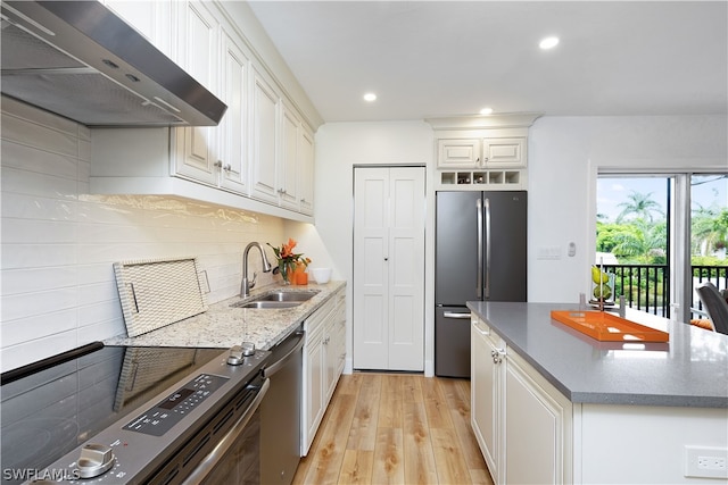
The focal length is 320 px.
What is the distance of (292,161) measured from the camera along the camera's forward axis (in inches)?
103

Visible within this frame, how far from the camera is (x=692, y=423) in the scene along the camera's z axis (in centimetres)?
91

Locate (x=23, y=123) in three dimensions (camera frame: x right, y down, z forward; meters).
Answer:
(-1.06, -0.37, 1.00)

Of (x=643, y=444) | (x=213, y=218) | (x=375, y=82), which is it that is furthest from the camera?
(x=375, y=82)

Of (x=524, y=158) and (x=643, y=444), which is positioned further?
(x=524, y=158)

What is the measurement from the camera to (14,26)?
598 millimetres

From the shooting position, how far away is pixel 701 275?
11.0 ft

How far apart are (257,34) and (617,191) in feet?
12.3

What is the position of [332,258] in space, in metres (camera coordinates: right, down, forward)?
(-0.33, 0.17, 3.39)

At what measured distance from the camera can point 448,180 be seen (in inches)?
132

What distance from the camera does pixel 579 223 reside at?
3240 mm

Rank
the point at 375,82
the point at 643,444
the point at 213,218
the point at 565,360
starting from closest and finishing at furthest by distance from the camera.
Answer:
the point at 643,444 < the point at 565,360 < the point at 213,218 < the point at 375,82

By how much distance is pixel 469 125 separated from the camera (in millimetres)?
3221

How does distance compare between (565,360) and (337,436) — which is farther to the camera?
(337,436)

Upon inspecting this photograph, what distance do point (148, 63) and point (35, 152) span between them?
23.9 inches

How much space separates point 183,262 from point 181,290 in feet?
0.52

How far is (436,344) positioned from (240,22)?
299 cm

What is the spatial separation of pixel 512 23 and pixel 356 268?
2366 mm

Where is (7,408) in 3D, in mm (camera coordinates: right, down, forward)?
(-855, 398, 767)

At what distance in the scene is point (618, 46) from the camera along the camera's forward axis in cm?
205

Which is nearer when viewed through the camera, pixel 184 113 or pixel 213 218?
pixel 184 113

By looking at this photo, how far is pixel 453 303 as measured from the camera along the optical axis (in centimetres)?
316

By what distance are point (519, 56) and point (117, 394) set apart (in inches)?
108
